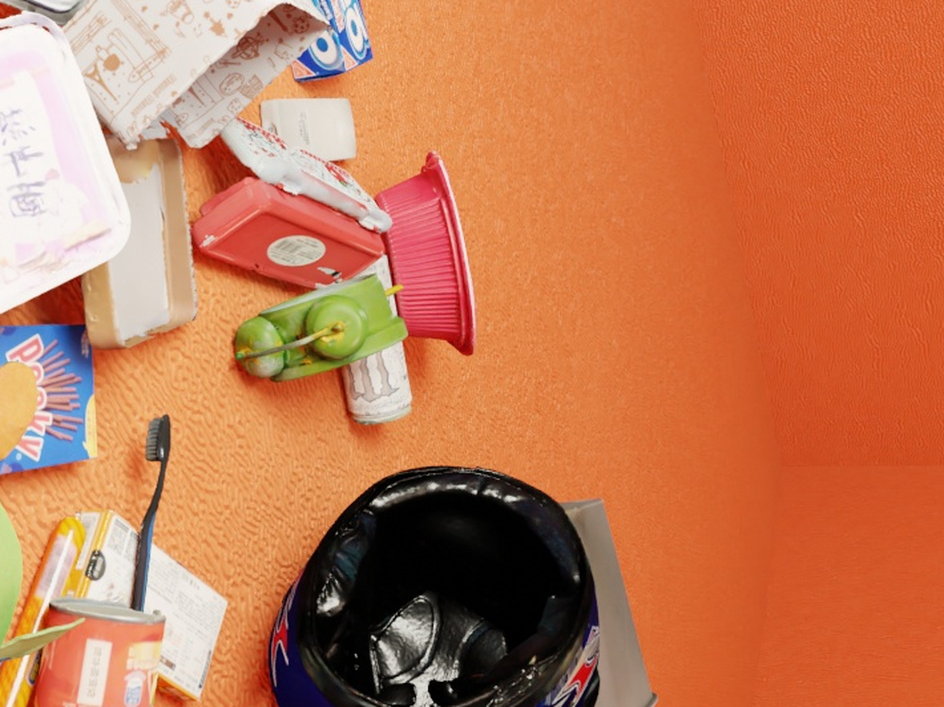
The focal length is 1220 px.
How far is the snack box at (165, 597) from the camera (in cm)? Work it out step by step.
Opposite edges: (74, 514), (220, 634)
Actual span ≈ 12.5 cm
Span in pixels = √((220 − 74)² + (634 − 514)²) = 189 px
Distance = focal length × actual span ÷ span in pixels = 1220 × 12.5 ÷ 189 = 80.7 cm
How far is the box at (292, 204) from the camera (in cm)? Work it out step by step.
Opposite edges: (216, 196), (384, 253)
Actual span ≈ 14.0 cm
Span in pixels = √((384 − 216)² + (253 − 196)²) = 177 px
Distance = focal length × actual span ÷ span in pixels = 1220 × 14.0 ÷ 177 = 96.5 cm
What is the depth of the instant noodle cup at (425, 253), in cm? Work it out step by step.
Opposite edges: (429, 152), (466, 354)
Actual span ≈ 18.9 cm
Span in pixels = √((466 − 429)² + (354 − 152)²) = 205 px
Distance = focal length × actual span ÷ span in pixels = 1220 × 18.9 ÷ 205 = 112.5 cm
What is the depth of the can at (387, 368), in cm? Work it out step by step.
Opposite edges: (361, 271), (385, 422)
Actual span ≈ 13.6 cm
Span in pixels = √((385 − 361)² + (422 − 271)²) = 153 px
Distance = focal length × actual span ÷ span in pixels = 1220 × 13.6 ÷ 153 = 108.4 cm
